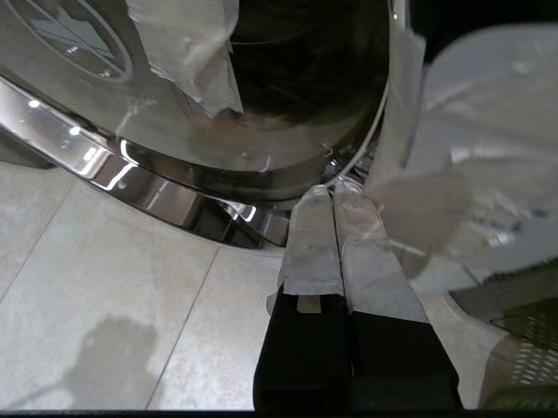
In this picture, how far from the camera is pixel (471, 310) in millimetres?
596mm.

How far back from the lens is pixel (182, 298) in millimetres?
692mm.

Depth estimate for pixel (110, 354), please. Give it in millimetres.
670mm.

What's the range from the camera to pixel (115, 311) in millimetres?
697mm.

